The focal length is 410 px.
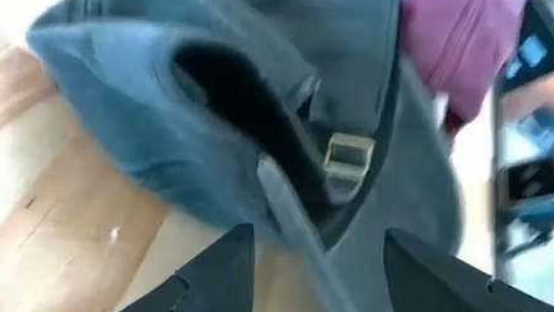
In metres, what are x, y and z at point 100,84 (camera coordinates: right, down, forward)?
(-0.056, -0.023, 0.131)

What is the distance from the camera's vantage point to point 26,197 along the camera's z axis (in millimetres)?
131

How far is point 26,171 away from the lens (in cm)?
13.3

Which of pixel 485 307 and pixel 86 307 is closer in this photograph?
pixel 485 307

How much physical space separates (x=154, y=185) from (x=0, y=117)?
5.3 cm

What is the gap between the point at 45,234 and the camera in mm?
130

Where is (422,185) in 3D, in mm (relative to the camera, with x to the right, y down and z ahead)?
(81, 16, 221)

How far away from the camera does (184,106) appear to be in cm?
11.9

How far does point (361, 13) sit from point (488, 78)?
9.3 cm

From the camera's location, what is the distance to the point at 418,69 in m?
0.24

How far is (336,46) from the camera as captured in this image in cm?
21.4

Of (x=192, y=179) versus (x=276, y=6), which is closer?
(x=192, y=179)

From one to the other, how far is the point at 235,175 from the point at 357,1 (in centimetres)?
13.5

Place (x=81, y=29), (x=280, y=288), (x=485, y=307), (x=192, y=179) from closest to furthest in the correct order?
(x=485, y=307)
(x=81, y=29)
(x=192, y=179)
(x=280, y=288)

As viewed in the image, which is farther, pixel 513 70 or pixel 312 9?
pixel 513 70

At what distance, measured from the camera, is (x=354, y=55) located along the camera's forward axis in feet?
0.70

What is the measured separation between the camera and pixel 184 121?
0.408ft

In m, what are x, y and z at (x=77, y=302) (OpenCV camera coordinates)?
(-0.064, 0.047, 0.130)

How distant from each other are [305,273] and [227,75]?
3.94 inches

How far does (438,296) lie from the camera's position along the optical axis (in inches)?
2.98

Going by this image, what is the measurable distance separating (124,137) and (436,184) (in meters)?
0.17

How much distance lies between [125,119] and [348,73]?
119 millimetres

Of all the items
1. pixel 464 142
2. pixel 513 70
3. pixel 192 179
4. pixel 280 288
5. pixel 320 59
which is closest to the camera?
pixel 192 179
